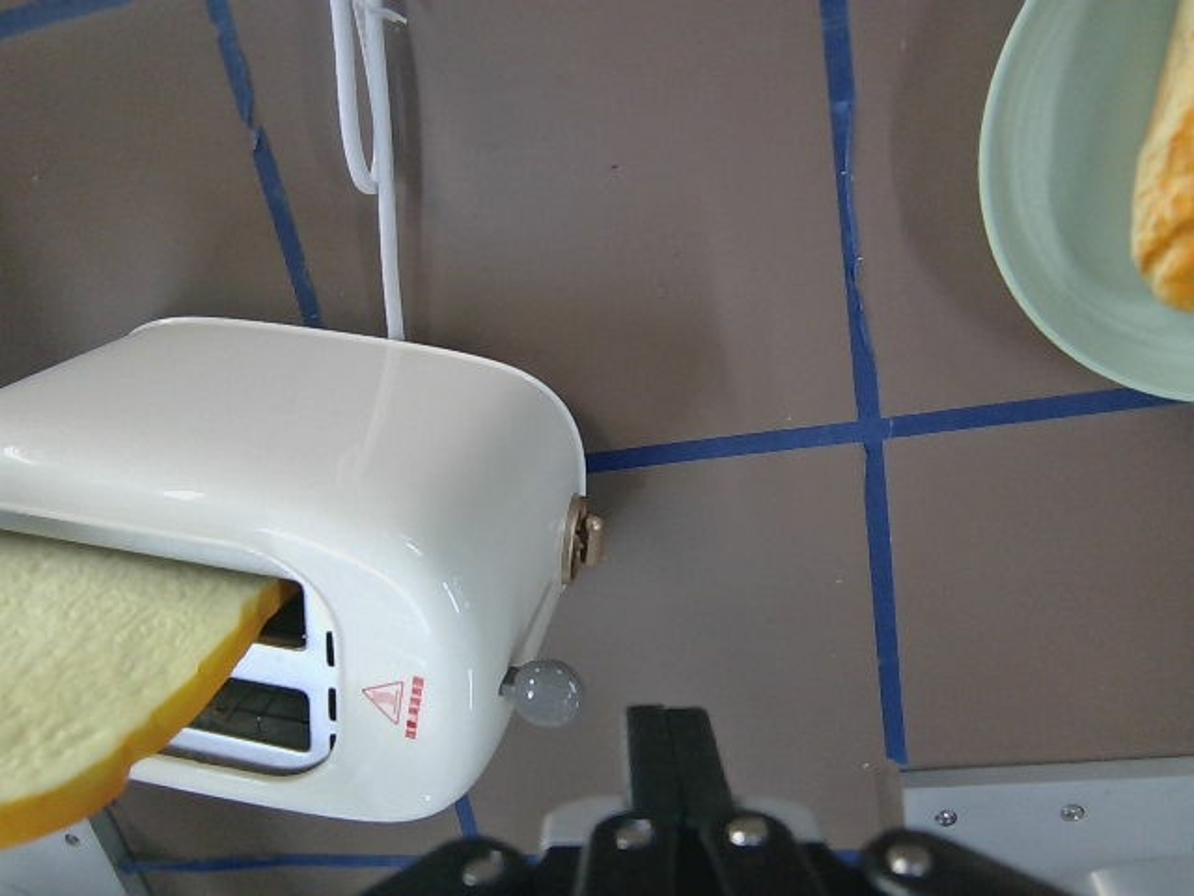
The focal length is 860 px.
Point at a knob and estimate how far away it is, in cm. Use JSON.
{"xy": [551, 689], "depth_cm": 28.0}
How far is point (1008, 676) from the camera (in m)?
0.416
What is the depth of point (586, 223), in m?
0.365
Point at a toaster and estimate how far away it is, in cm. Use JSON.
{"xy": [316, 486], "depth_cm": 26.7}
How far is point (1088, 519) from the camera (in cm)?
38.1
